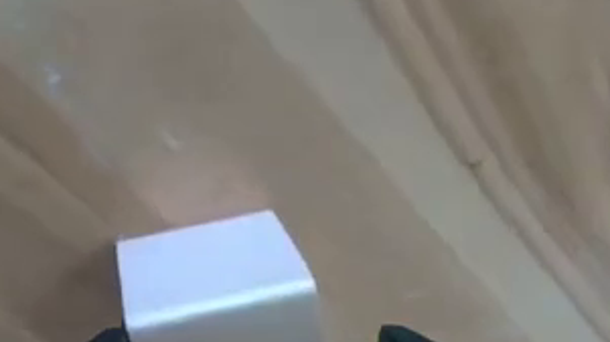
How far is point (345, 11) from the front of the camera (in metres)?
0.118

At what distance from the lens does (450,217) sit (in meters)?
0.140

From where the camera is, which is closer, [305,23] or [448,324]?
[305,23]

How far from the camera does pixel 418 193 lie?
136 millimetres

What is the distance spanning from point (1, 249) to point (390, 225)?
7.6 centimetres

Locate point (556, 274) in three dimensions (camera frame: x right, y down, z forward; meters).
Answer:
(0.055, 0.023, 0.155)

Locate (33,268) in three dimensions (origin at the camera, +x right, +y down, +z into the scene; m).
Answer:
(-0.051, 0.018, 0.117)

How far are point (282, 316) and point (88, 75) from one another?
0.051 metres

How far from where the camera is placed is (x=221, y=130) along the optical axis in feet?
0.389

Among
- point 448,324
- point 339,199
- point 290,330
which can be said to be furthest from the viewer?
point 448,324

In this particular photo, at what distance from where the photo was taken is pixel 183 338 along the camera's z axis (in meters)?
0.099

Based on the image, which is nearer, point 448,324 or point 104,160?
point 104,160

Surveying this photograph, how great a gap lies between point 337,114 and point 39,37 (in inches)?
2.11

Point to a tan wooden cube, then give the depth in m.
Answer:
[217, 326], 0.100 m

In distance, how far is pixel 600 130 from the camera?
0.469ft

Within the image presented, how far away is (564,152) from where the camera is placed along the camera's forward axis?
0.142m

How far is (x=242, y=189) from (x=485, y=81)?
49 millimetres

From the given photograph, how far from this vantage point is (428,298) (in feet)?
0.483
